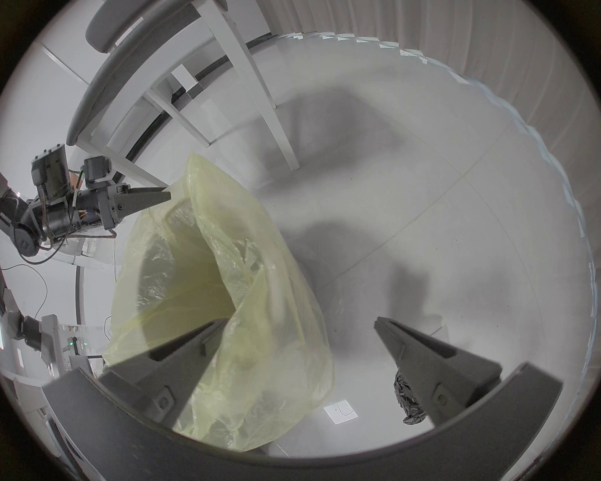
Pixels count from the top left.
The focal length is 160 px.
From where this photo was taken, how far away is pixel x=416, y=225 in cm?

30 cm

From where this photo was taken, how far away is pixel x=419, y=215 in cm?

31 cm

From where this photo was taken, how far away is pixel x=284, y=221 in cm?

40 cm

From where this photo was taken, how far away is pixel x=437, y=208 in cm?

29 cm

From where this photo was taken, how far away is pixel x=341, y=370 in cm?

28 cm

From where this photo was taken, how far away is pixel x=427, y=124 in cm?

35 cm

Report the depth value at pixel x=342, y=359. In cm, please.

28 cm

